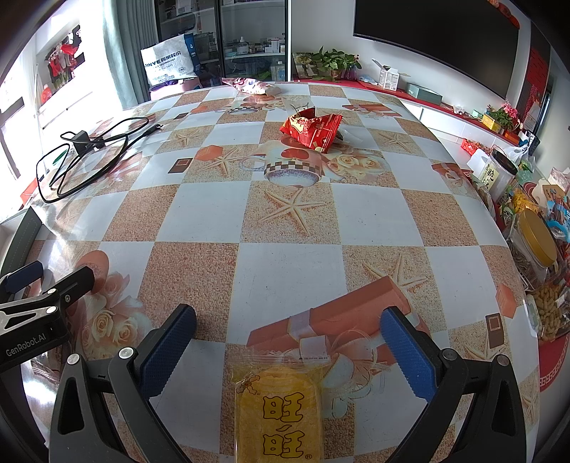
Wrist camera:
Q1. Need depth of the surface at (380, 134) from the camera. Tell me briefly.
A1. Its depth is about 240 mm.

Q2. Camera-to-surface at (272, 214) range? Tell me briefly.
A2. Close to 155 mm.

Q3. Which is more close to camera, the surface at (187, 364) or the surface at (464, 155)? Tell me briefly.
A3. The surface at (187, 364).

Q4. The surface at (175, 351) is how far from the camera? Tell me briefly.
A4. I'd estimate 80 mm.

